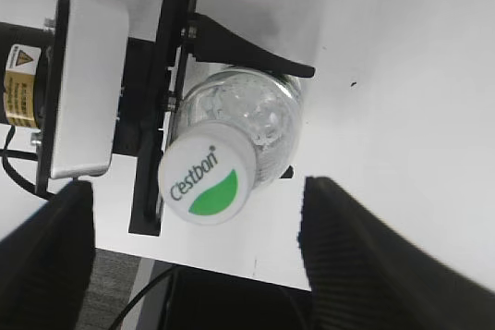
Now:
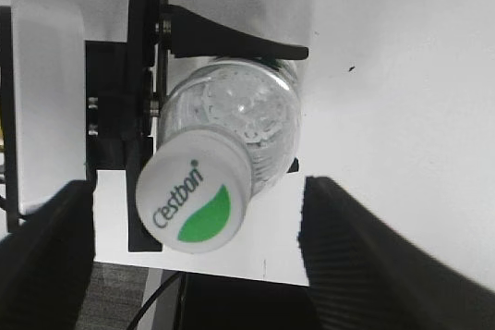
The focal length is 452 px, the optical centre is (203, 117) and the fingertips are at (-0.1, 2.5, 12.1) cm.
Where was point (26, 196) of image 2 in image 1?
[59, 162]
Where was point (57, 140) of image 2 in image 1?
[92, 119]
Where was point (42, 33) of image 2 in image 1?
[93, 24]
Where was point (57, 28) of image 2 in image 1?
[107, 21]
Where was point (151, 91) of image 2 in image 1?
[168, 89]
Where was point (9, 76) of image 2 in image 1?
[60, 58]
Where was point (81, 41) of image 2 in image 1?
[125, 36]
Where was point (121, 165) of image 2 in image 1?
[134, 151]
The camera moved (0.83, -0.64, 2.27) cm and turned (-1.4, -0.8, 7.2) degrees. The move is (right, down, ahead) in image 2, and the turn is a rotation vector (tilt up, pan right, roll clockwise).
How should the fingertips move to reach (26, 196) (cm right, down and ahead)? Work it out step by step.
Match in image 1: (59, 162)
Lens distortion: small
With the camera's turn undone = (59, 162) rotated by (1.4, 0.8, -7.2) degrees = (72, 168)
Parallax in x = 72 - 26 = 46 px
Pixels from centre = 72 - 203 = -131 px
Depth = (focal length × move right - pixels from centre × move ahead) / parallax = (452 × 0.83 - (-131) × 2.27) / 46 = (375.16 - (-297.37)) / 46 = 672.53 / 46 = 14.6 cm
Right of the camera = (x - centre x) × depth / focal length = (26 - 203) × 14.6 / 452 = -5.7 cm
Down from the camera = (y - centre y) × depth / focal length = (196 - 117) × 14.6 / 452 = 2.6 cm
Offset = (right, down, depth) - fingertips = (-5.7, 2.6, 14.6) - (-0.1, 2.5, 12.1) = (-5.6, 0.1, 2.5) cm
Would the fingertips close on that exact spot? no
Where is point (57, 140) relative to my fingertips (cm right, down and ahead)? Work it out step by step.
Match in image 1: (92, 119)
Lens distortion: small
With the camera's turn undone = (92, 119) rotated by (1.4, 0.8, -7.2) degrees = (99, 121)
Parallax in x = 99 - 57 = 42 px
Pixels from centre = 99 - 203 = -104 px
Depth = (focal length × move right - pixels from centre × move ahead) / parallax = (452 × 0.83 - (-104) × 2.27) / 42 = (375.16 - (-236.08)) / 42 = 611.24 / 42 = 14.6 cm
Right of the camera = (x - centre x) × depth / focal length = (57 - 203) × 14.6 / 452 = -4.7 cm
Down from the camera = (y - centre y) × depth / focal length = (140 - 117) × 14.6 / 452 = 0.7 cm
Offset = (right, down, depth) - fingertips = (-4.7, 0.7, 14.6) - (-0.1, 2.5, 12.1) = (-4.6, -1.8, 2.5) cm
Would the fingertips close on that exact spot? no
